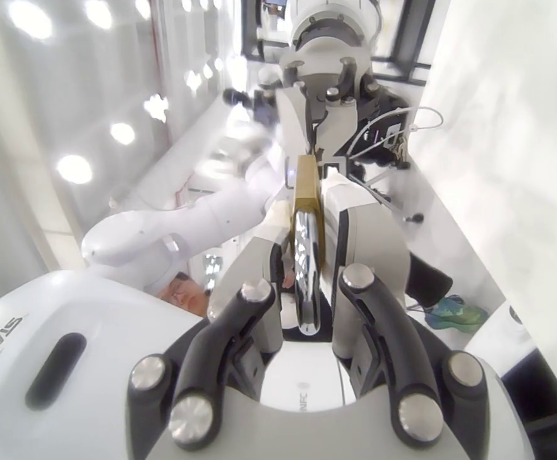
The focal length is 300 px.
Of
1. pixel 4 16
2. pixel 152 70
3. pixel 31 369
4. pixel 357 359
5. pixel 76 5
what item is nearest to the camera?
pixel 357 359

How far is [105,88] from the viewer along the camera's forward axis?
13.478 feet

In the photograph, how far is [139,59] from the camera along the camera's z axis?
4450mm

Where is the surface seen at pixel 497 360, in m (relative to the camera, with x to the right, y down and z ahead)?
(0.447, 0.270, 0.572)

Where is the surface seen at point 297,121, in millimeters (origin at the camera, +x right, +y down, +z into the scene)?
(11, -64, 176)

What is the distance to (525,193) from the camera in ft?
0.81

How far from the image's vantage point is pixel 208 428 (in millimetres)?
58

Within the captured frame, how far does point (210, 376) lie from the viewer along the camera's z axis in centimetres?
6.9

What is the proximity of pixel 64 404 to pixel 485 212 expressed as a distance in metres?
0.44

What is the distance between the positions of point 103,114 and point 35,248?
6.220 feet

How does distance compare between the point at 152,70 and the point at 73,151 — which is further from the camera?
the point at 152,70

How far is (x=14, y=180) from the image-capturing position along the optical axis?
3.53m

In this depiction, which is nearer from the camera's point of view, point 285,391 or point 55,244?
point 285,391

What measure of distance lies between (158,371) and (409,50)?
1529 mm

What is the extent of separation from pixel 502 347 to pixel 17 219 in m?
4.58

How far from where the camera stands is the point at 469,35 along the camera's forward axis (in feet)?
1.18

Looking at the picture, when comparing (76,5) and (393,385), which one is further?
(76,5)

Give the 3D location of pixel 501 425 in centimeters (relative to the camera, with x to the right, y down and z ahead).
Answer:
(23.2, 20.7, 29.0)

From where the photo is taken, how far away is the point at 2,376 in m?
0.26

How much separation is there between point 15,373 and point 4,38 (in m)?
3.96

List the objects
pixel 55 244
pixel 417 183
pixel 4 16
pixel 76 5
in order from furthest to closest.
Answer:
1. pixel 55 244
2. pixel 76 5
3. pixel 4 16
4. pixel 417 183

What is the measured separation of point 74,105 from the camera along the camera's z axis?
3.80 meters
